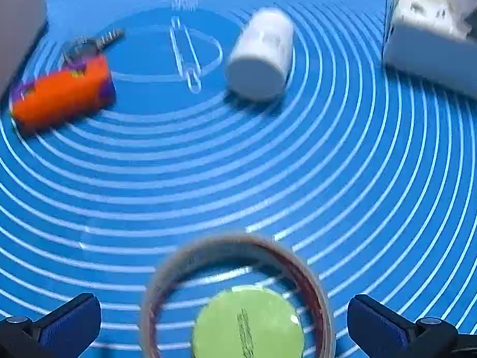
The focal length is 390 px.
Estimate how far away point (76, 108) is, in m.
0.229
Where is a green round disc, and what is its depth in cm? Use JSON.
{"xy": [247, 347], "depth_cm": 15.5}
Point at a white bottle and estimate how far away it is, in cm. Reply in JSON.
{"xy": [262, 54], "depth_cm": 21.2}
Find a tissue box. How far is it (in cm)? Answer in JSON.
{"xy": [440, 37], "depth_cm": 21.8}
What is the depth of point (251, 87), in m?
0.231
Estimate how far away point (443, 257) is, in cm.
19.0
